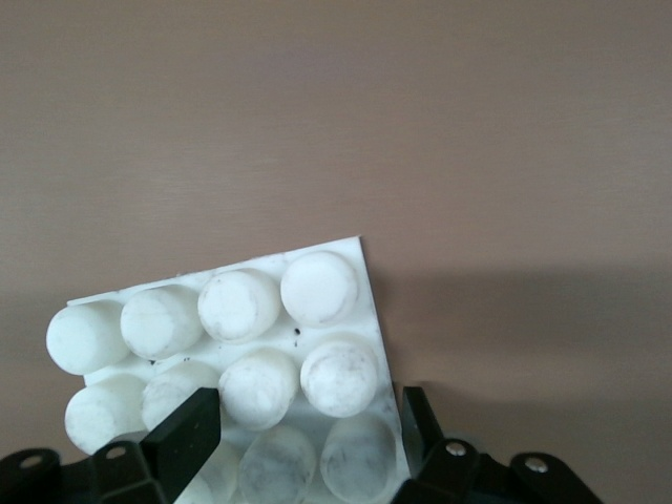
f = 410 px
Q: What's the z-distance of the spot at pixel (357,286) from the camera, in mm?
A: About 145 mm from the camera.
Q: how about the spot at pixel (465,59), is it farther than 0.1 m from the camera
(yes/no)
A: yes
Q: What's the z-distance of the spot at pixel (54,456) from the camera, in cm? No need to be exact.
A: Roughly 10 cm from the viewpoint.
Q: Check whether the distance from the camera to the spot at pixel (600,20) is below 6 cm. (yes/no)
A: no
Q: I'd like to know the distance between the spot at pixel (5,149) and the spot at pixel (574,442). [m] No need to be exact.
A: Straight line: 0.26 m.
